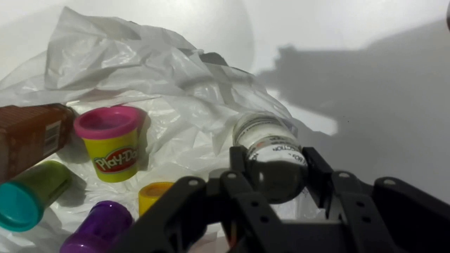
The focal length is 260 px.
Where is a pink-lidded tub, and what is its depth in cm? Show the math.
Position in the image: (109, 143)
Endpoints: (100, 180), (111, 107)
Span in the image = sqrt((111 - 100)**2 + (180 - 107)**2) = 74 px
Actual span ~ 6.4 cm
Distance = focal length * actual span / span in the image = 260 * 6.4 / 74 = 22.5 cm
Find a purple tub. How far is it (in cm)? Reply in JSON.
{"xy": [100, 228], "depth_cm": 25.0}
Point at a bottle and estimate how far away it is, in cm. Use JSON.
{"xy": [276, 151], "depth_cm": 15.2}
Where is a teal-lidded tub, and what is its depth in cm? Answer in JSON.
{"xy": [28, 200], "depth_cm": 22.0}
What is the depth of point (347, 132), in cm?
23.0
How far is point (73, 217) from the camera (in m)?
0.290
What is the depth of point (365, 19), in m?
0.196
